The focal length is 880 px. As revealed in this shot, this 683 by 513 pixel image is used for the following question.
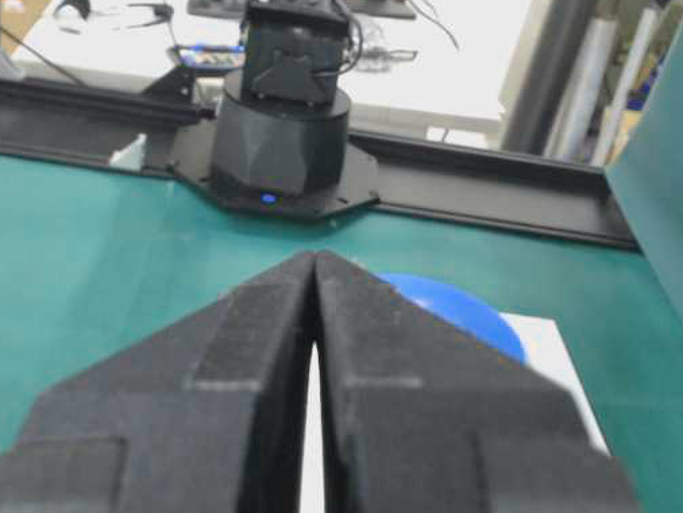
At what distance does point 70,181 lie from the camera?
72.1 centimetres

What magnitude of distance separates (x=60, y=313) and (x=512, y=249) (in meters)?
0.37

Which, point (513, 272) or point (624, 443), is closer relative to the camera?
point (624, 443)

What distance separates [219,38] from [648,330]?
69.2 cm

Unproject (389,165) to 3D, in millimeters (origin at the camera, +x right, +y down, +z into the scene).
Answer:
(46, -88, 847)

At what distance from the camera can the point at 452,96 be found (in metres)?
1.17

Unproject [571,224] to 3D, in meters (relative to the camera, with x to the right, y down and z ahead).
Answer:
(0.204, -0.028, 0.784)

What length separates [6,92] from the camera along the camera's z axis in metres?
0.85

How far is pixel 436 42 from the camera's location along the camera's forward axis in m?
1.34

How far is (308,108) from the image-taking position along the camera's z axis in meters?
0.68

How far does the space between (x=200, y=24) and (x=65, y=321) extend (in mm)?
696

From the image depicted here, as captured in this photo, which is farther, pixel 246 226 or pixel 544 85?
pixel 544 85

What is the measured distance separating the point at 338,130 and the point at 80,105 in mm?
296

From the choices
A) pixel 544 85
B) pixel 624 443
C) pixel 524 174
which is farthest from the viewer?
pixel 544 85

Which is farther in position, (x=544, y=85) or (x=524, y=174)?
(x=544, y=85)

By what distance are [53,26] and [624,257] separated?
2.510 ft

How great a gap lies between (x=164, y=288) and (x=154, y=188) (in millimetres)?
147

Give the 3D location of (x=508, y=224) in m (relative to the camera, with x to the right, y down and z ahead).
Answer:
(0.145, -0.028, 0.765)

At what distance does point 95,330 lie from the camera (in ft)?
1.84

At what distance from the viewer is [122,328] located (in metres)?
0.56

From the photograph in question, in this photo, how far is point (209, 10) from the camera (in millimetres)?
1190

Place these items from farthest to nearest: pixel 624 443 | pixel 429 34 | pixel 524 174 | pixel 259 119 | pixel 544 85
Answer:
pixel 429 34, pixel 544 85, pixel 524 174, pixel 259 119, pixel 624 443

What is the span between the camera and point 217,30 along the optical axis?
1150 mm
